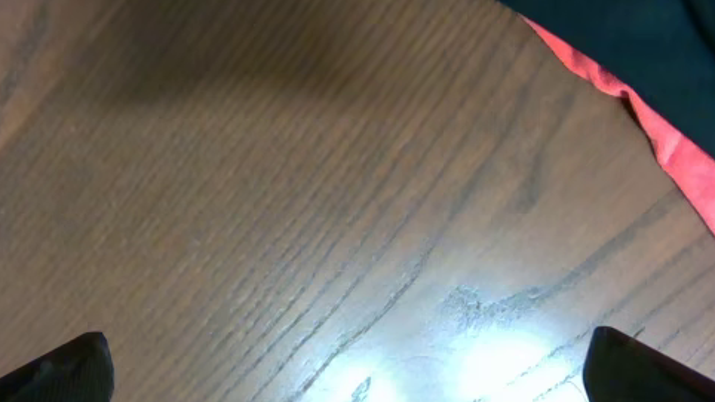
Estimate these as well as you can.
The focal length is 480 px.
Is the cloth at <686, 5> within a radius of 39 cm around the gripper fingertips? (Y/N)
Y.

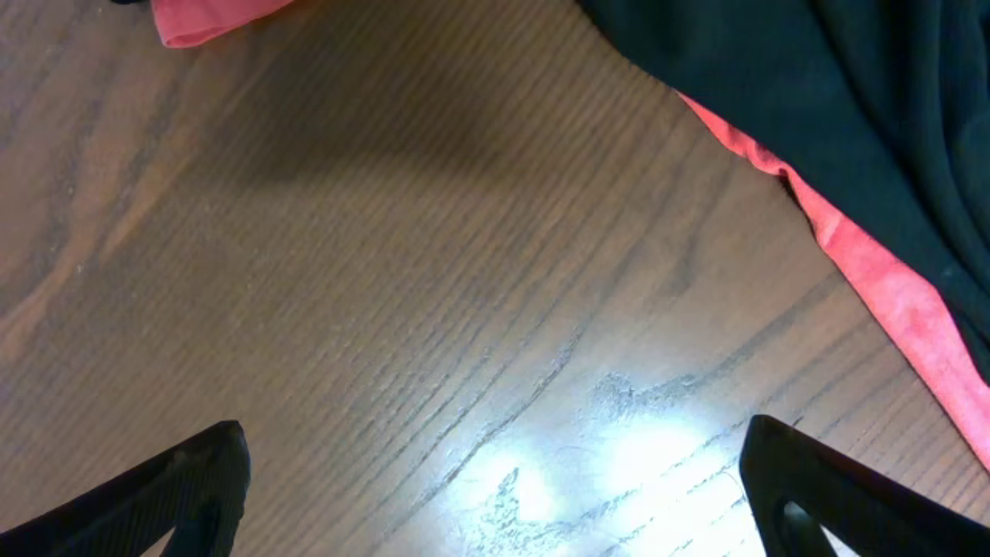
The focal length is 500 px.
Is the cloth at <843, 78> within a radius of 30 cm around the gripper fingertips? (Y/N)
Y.

